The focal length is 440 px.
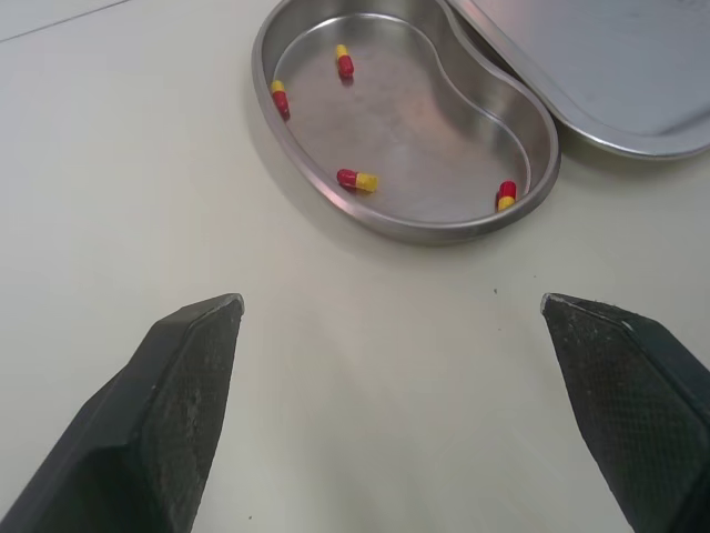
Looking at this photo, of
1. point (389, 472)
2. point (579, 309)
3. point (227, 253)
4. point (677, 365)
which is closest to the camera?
point (677, 365)

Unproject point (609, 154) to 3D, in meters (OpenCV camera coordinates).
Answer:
(0.128, -0.057, 0.218)

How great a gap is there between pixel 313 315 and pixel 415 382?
0.159 ft

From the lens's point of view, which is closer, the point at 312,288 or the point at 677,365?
the point at 677,365

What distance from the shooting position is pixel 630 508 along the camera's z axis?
71 millimetres

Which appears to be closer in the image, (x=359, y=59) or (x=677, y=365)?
(x=677, y=365)

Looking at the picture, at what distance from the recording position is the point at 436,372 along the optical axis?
0.170m

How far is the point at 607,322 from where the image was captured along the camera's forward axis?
0.259ft

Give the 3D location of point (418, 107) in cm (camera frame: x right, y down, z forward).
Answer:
(3.3, -8.5, 23.2)

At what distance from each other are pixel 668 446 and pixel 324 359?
12.4 cm

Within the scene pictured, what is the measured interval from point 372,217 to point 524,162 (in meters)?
0.088

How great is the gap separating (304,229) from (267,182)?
32 millimetres

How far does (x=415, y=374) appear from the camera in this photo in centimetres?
17.0

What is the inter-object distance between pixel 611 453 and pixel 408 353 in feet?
0.330

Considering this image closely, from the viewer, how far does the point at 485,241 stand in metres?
0.197

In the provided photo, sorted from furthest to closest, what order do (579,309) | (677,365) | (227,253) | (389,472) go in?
(227,253) → (389,472) → (579,309) → (677,365)

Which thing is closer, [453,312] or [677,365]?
[677,365]

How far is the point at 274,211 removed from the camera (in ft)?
0.658

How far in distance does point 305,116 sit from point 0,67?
18.0 cm

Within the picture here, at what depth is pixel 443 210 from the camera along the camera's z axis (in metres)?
0.203

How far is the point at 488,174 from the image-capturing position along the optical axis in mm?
212

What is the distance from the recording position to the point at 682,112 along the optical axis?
228mm

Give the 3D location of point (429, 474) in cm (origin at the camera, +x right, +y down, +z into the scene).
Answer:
(2.6, 7.3, 15.4)
